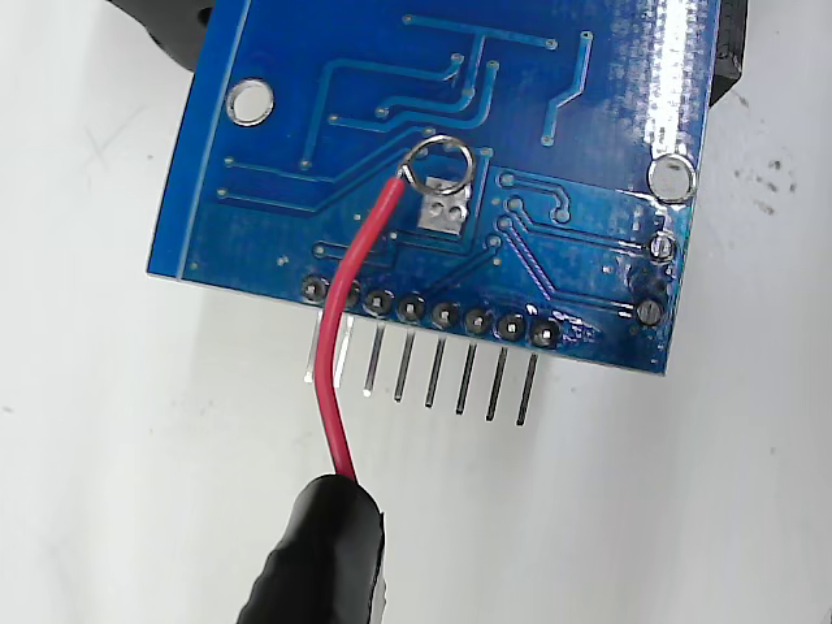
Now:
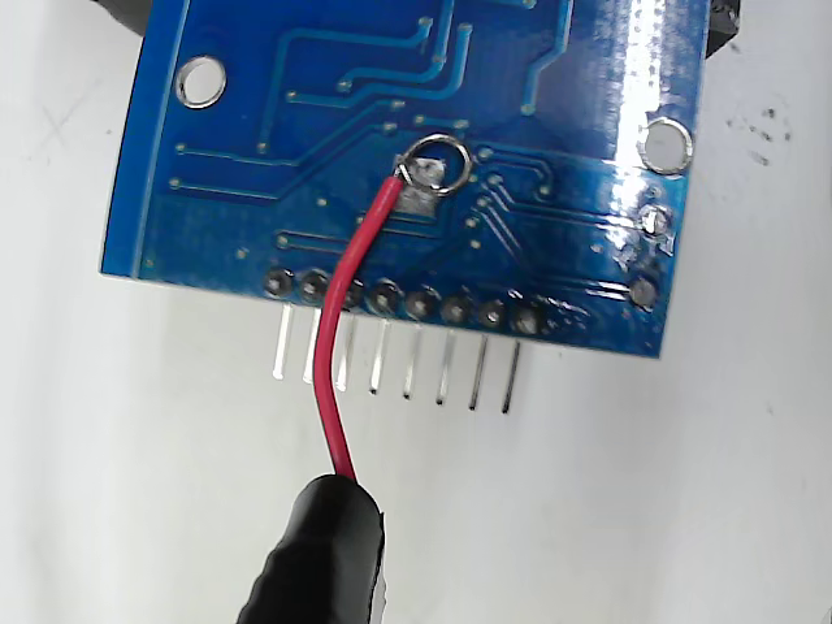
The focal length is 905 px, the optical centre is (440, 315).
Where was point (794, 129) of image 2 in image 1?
[799, 181]
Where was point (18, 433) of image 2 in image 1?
[45, 440]
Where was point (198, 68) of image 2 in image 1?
[248, 89]
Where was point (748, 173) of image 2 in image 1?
[753, 221]
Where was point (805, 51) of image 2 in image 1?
[811, 106]
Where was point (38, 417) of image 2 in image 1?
[65, 426]
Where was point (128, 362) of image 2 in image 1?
[156, 377]
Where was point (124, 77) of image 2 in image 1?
[166, 106]
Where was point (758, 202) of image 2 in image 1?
[762, 248]
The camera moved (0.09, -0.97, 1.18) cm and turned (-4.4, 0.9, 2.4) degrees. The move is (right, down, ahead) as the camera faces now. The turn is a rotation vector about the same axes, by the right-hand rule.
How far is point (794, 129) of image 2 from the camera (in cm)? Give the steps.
In image 1: (799, 181)
Lens distortion: too large to triangulate
Depth by eye: about 20.9 cm
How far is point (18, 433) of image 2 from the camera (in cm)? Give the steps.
In image 1: (45, 440)
Lens distortion: too large to triangulate
Depth by eye: about 22.3 cm
